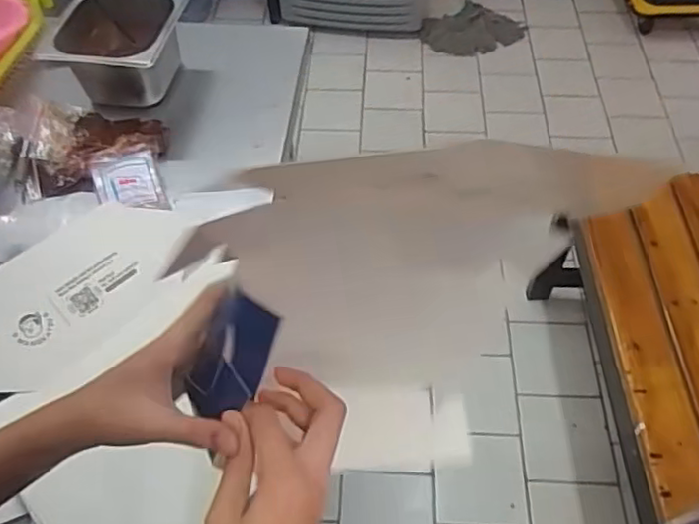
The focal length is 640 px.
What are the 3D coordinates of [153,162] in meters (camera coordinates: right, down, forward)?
(-0.247, -0.125, 0.803)

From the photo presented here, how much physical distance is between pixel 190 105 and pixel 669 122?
1.691m

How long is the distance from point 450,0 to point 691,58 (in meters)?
0.940

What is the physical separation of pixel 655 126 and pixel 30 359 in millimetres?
2016

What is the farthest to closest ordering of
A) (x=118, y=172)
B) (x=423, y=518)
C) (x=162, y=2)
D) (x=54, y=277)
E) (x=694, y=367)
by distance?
1. (x=423, y=518)
2. (x=694, y=367)
3. (x=162, y=2)
4. (x=118, y=172)
5. (x=54, y=277)

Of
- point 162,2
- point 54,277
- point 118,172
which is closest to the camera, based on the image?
point 54,277

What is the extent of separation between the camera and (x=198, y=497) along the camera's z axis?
1.834 feet

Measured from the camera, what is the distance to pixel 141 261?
26.83 inches

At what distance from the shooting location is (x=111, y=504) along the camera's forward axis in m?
0.556

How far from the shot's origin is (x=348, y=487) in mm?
1340

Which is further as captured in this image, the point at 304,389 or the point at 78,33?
the point at 78,33

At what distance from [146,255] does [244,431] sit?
38.9cm

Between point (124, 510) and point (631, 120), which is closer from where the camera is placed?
point (124, 510)

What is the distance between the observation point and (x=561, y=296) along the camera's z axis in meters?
1.617

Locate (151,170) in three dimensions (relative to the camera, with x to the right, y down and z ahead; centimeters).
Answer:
(-24.6, -11.4, 79.3)

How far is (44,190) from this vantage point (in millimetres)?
801

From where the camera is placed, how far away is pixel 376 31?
2.442 metres

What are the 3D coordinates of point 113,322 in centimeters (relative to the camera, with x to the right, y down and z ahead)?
(-24.2, 6.2, 65.5)

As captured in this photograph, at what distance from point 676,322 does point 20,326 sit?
3.369ft

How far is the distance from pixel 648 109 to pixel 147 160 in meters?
1.858

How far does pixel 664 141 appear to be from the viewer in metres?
2.037

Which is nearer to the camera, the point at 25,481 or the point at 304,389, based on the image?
the point at 304,389

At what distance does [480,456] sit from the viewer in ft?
4.530
